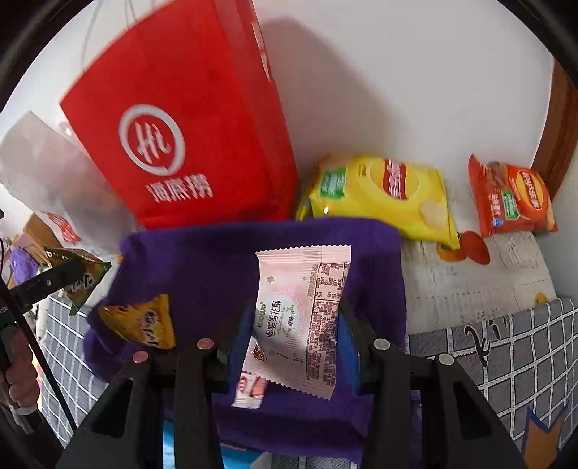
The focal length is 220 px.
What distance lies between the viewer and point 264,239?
0.779ft

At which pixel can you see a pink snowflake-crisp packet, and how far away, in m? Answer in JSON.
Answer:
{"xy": [303, 314], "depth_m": 0.104}

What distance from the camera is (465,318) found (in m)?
0.160

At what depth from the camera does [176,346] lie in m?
0.193

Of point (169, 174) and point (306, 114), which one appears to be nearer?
point (169, 174)

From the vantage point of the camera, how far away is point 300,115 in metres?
0.251

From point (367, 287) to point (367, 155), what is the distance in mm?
174

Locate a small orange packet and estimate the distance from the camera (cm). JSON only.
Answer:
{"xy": [143, 321], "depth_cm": 18.6}

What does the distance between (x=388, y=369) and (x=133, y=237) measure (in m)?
0.342

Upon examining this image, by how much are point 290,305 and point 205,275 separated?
16.9 cm

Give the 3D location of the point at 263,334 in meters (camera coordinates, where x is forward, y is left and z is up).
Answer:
(0.108, 0.015, -0.046)

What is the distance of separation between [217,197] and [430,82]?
296mm

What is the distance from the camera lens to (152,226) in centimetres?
27.7

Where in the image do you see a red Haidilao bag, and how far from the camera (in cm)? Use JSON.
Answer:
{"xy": [181, 119], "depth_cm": 14.8}

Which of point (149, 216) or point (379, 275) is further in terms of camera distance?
point (149, 216)

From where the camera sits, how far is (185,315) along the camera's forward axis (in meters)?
0.217

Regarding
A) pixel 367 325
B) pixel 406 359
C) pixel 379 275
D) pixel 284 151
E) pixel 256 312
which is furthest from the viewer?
pixel 284 151

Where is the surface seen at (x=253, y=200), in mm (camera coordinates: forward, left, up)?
(216, 40, 45)

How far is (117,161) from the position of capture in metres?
0.184

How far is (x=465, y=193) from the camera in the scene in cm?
26.2
